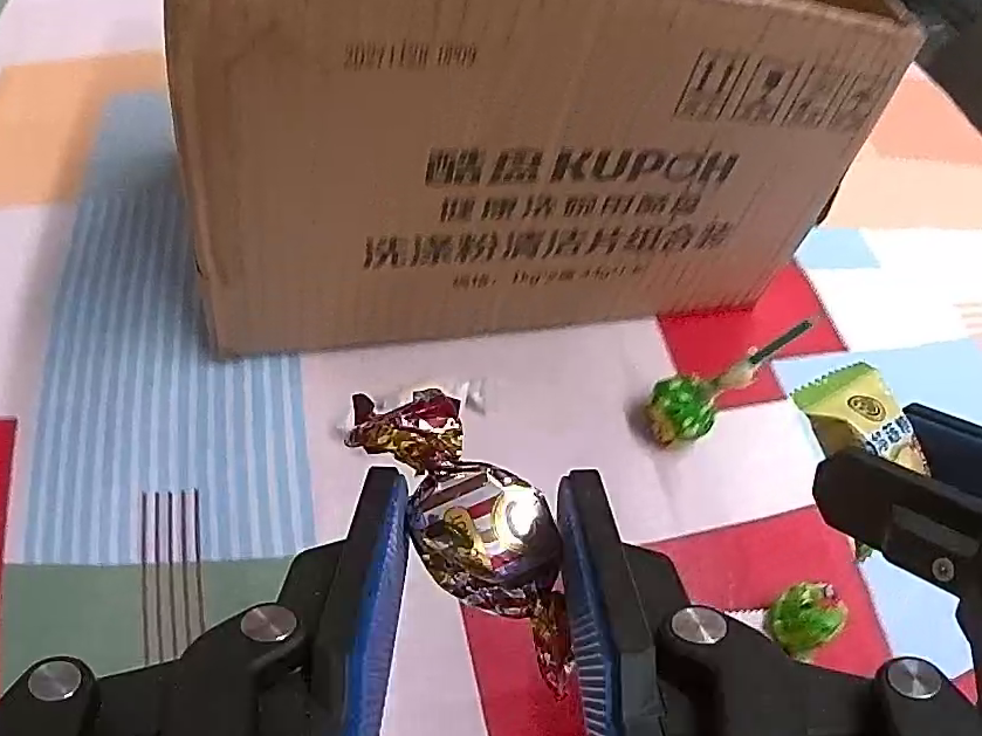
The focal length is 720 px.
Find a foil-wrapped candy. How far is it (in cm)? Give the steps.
Position in the image: (480, 524)
Opposite edges: (428, 571), (526, 482)
Span in the image = √((526 − 428)² + (571 − 482)²) = 132 px
Real span ≈ 2.2 cm
Distance from the camera = focal length × real span ÷ span in the image = 720 × 2.2 ÷ 132 = 12.0 cm
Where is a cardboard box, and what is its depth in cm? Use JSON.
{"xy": [578, 70], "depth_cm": 18.1}
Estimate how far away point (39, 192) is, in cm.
28.7
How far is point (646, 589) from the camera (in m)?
0.089
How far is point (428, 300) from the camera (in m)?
0.246
